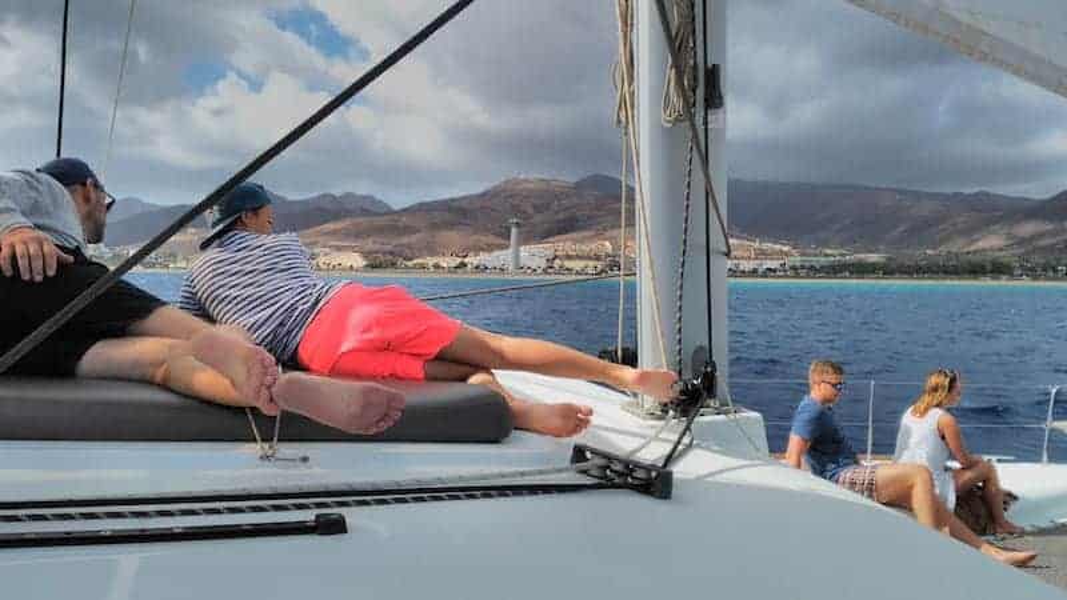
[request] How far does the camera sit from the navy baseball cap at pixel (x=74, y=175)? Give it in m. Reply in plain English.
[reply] Along the camera's viewing axis, the navy baseball cap at pixel (x=74, y=175) is 3.84 m out.
